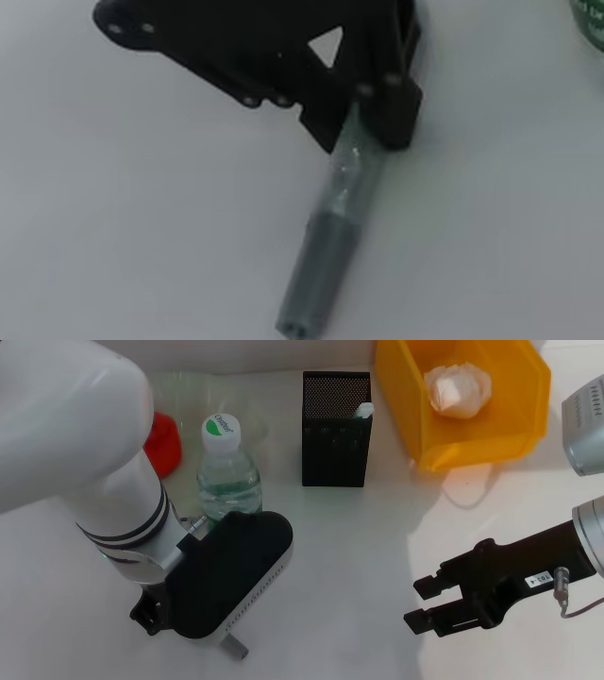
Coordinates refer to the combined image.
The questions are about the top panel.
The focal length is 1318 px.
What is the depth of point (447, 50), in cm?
37.1
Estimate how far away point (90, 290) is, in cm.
36.3
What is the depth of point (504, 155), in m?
0.338
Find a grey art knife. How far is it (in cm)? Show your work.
Pixel: (323, 247)
Edge pixels: (309, 220), (358, 237)
Size in pixels = √((358 − 309)² + (237 − 220)²) = 52 px
Actual size ≈ 1.3 cm
Distance from the camera = focal length × actual size ÷ size in pixels = 1318 × 1.3 ÷ 52 = 33.0 cm
